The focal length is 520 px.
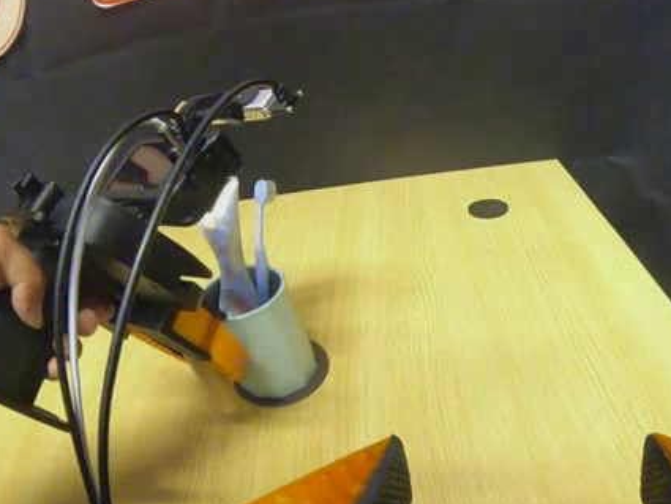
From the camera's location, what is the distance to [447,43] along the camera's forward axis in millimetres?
594

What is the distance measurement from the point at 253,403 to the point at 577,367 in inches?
10.87

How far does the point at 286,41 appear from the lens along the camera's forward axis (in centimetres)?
61.7

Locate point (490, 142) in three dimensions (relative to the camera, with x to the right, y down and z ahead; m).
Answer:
(0.216, -0.179, 0.689)

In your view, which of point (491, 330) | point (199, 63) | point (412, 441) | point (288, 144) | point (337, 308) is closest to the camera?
point (412, 441)

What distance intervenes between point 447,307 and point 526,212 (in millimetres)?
216

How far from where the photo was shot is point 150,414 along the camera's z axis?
1.423 feet

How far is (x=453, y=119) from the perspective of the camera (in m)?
0.67

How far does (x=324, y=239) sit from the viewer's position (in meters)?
0.65

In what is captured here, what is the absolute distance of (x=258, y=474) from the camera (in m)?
0.36

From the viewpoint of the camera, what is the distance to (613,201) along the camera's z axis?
0.73 m

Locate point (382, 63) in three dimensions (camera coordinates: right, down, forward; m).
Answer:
(0.049, -0.277, 0.626)

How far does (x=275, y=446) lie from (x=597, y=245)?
410 mm

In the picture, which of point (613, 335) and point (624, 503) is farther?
point (613, 335)

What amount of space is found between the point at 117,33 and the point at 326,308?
0.52 metres

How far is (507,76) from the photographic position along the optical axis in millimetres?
614

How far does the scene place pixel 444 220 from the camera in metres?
0.63

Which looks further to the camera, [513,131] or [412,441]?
[513,131]

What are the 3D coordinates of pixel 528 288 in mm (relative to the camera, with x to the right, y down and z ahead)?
(188, 42, 473)

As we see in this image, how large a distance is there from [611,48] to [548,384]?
0.52 m

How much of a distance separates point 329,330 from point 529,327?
0.19 meters

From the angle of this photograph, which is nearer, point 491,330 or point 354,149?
point 491,330

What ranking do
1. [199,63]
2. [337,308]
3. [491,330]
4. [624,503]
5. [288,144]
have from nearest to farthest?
[624,503]
[491,330]
[337,308]
[199,63]
[288,144]
